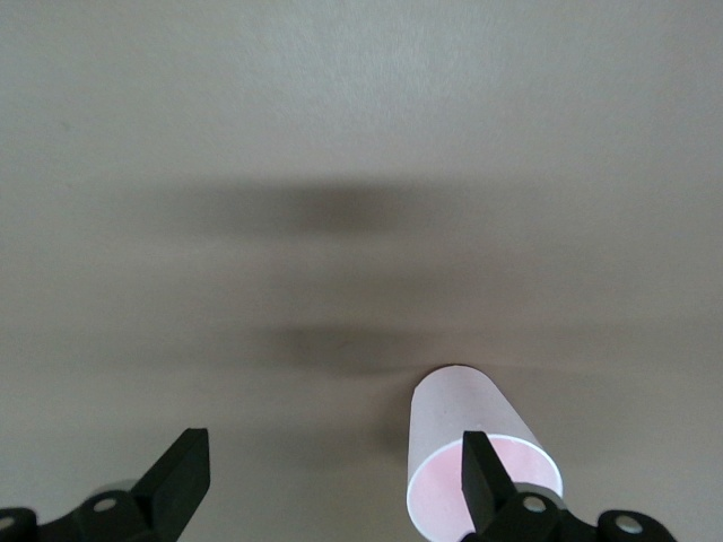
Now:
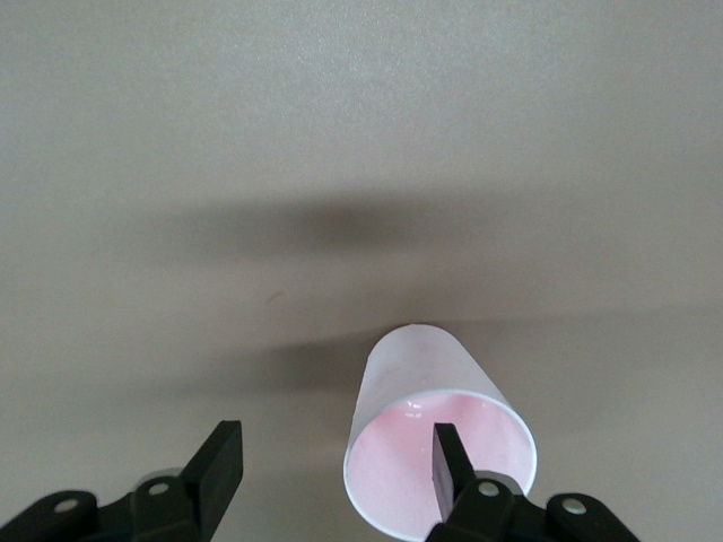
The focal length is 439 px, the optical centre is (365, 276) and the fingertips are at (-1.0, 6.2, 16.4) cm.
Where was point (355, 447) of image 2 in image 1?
[415, 482]
